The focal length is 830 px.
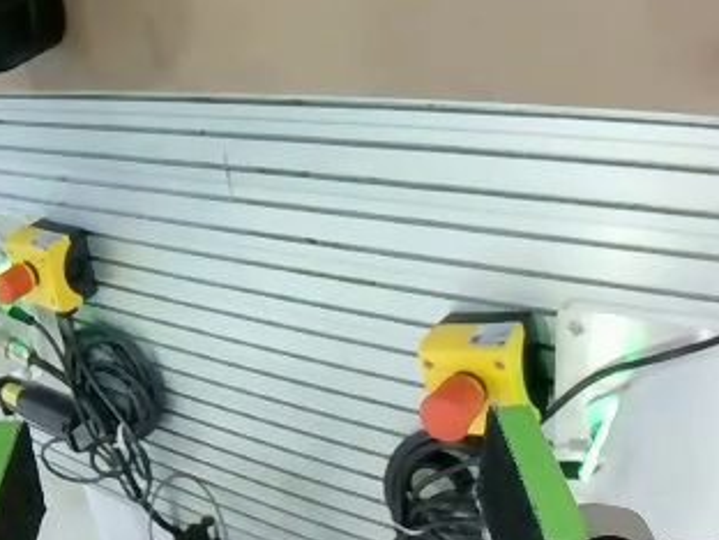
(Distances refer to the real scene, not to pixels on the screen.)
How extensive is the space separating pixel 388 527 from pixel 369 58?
20.80 inches

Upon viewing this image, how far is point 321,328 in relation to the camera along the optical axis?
739 mm

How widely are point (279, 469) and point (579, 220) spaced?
0.449 metres

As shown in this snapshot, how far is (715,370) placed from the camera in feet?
1.706

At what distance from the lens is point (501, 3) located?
386 mm

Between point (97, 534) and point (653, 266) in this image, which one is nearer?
point (653, 266)

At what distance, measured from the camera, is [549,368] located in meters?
0.624

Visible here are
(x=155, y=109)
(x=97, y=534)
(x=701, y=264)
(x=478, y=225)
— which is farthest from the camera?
(x=97, y=534)

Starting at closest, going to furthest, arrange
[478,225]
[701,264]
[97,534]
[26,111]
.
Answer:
1. [701,264]
2. [478,225]
3. [26,111]
4. [97,534]

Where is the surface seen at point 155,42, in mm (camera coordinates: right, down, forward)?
(-127, -143, 503)

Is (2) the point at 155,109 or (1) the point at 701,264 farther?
(2) the point at 155,109

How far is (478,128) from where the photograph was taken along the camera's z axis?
0.573 metres

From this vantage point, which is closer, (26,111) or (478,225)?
(478,225)

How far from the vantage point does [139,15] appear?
1.637 feet

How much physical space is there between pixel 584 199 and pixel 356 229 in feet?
0.634

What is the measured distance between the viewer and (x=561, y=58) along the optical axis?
38.5cm

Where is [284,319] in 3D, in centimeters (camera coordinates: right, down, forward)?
(-6.7, 4.5, 75.8)

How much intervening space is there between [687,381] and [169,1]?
1.347 feet

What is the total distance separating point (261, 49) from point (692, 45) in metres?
0.241

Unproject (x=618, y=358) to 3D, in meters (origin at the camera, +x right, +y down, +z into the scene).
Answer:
(0.188, 0.066, 0.586)

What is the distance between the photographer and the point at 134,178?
773 mm

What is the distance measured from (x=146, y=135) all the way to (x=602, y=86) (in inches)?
18.69

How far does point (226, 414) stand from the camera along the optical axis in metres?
0.866
